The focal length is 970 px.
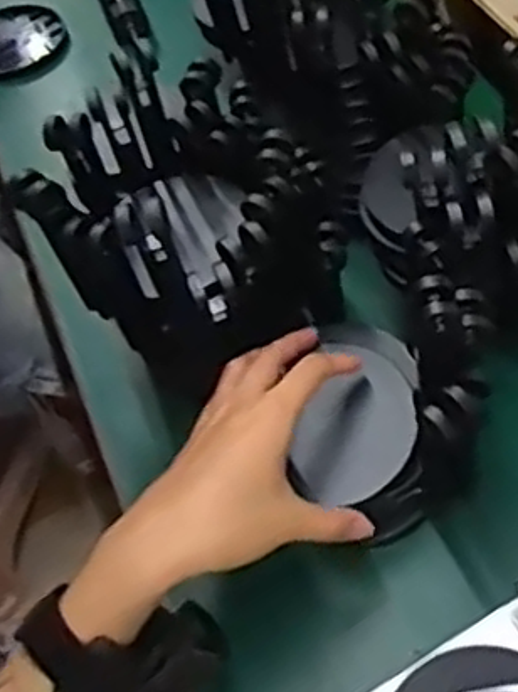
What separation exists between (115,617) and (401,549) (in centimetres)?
18.0

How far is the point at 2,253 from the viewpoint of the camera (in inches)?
42.13

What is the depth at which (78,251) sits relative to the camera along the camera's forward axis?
507 millimetres

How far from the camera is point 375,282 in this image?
67.1 cm

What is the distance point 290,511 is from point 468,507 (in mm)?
145

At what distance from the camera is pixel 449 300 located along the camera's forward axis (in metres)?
0.47

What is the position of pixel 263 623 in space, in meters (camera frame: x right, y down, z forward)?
(0.005, 0.151, 0.573)

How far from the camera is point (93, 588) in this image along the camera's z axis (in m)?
0.47

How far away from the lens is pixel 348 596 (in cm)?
57.0

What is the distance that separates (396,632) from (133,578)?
0.544 ft

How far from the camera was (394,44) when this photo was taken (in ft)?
1.90

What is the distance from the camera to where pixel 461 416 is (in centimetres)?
47.5

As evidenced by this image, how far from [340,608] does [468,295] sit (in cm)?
19.7

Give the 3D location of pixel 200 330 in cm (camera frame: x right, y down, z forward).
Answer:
(-3.4, -1.1, 60.3)

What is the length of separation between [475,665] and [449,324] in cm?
15.0

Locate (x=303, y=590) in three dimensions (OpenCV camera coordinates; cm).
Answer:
(2.7, 13.5, 57.8)

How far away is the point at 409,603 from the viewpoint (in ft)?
1.83
